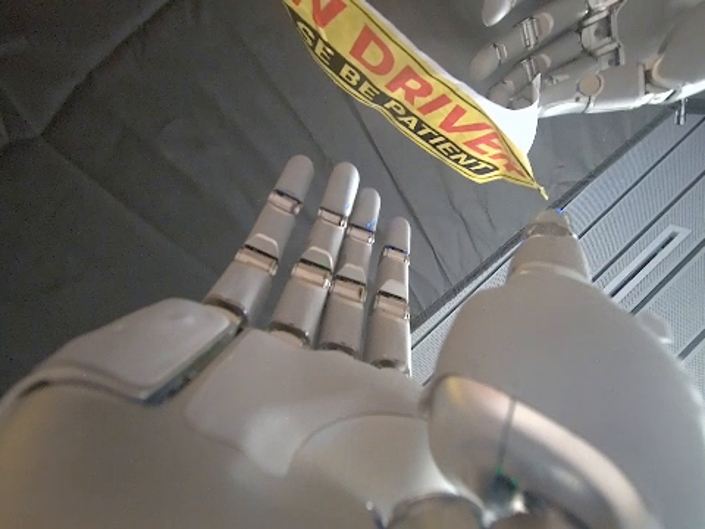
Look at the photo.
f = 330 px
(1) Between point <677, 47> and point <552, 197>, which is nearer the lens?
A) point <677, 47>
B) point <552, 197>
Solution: A
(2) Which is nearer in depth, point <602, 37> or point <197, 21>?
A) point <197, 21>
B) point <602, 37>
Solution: B
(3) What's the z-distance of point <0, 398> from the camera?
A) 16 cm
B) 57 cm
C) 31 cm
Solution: B
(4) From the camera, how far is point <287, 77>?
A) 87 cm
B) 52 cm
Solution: B
